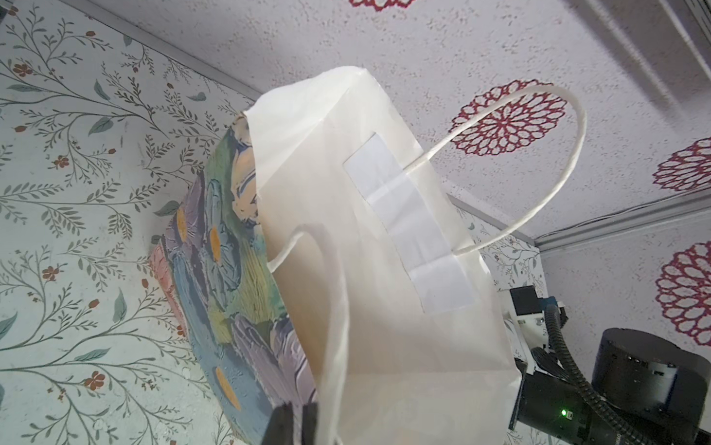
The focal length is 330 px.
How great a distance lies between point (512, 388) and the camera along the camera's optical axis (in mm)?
207

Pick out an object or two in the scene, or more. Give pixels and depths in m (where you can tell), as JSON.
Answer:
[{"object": "white cord handle", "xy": [332, 325]}, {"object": "paper bag", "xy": [389, 301], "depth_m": 0.261}]

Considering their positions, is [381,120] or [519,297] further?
[519,297]

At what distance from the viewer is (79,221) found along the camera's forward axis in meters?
0.30

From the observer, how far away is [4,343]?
23.1 centimetres

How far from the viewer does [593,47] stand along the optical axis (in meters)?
0.51

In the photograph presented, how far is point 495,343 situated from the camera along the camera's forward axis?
223 mm

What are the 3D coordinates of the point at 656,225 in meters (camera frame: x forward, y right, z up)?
(0.849, 0.654, -0.010)

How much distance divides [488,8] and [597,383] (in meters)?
0.41

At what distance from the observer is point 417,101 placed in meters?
0.57

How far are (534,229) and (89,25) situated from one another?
102.0 cm

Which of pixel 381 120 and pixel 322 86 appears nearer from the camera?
pixel 322 86

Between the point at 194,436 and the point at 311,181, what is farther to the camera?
the point at 194,436

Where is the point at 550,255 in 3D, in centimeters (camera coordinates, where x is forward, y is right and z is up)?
(98.9, 51.8, -8.8)

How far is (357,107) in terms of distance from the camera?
0.746ft

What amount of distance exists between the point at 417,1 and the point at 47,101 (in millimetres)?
450

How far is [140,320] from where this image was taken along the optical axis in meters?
0.30

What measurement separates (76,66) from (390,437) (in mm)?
483
